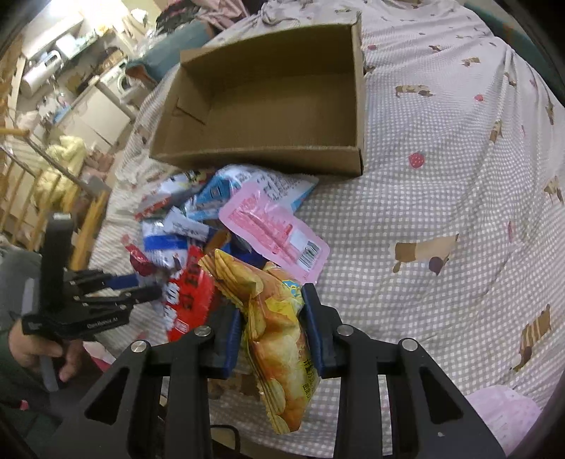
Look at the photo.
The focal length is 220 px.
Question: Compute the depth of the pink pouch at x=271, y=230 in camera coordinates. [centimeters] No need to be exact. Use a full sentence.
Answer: Seen from the camera, the pink pouch at x=271, y=230 lies at a depth of 20 centimeters.

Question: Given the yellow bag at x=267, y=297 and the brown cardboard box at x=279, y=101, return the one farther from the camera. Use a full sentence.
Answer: For the yellow bag at x=267, y=297 versus the brown cardboard box at x=279, y=101, the deeper object is the brown cardboard box.

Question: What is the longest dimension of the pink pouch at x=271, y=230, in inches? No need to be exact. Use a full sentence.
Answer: The actual length of the pink pouch at x=271, y=230 is close to 4 inches.

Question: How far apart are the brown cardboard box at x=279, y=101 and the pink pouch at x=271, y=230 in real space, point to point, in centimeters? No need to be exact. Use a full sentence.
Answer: The pink pouch at x=271, y=230 lies at a distance from the brown cardboard box at x=279, y=101 of about 23 centimeters.

